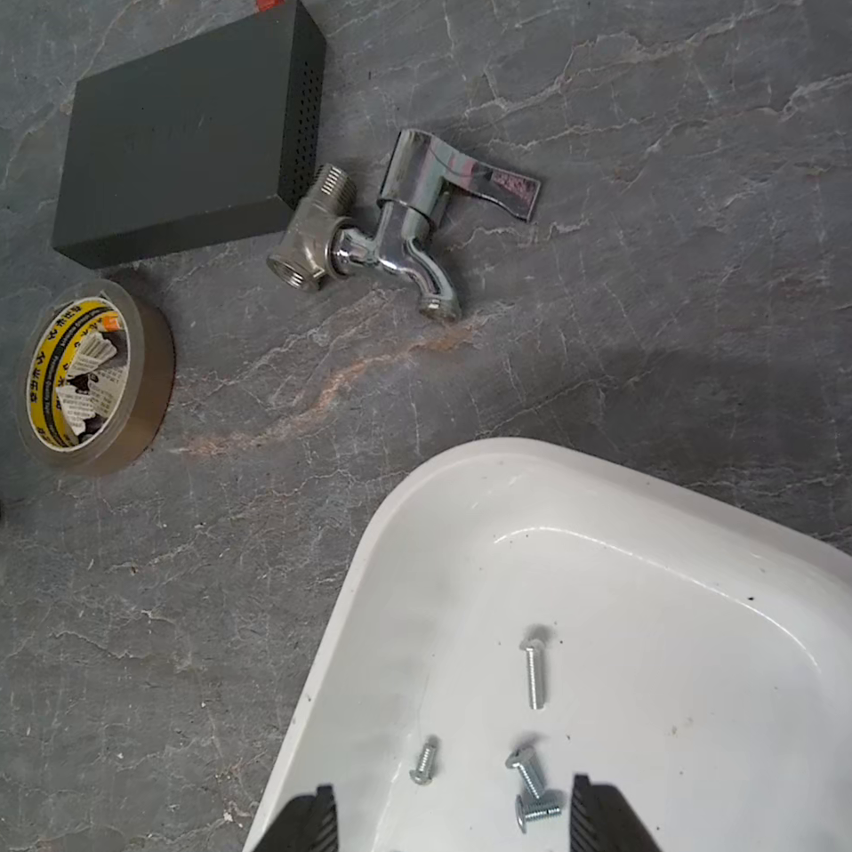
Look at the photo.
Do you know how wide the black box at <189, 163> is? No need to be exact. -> Around 11 centimetres.
